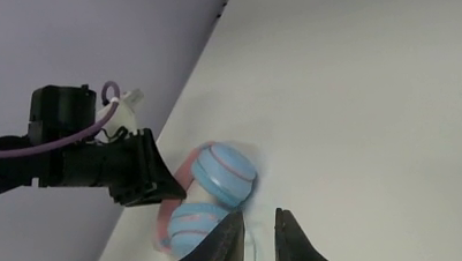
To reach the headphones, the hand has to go left.
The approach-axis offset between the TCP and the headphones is 260 mm.
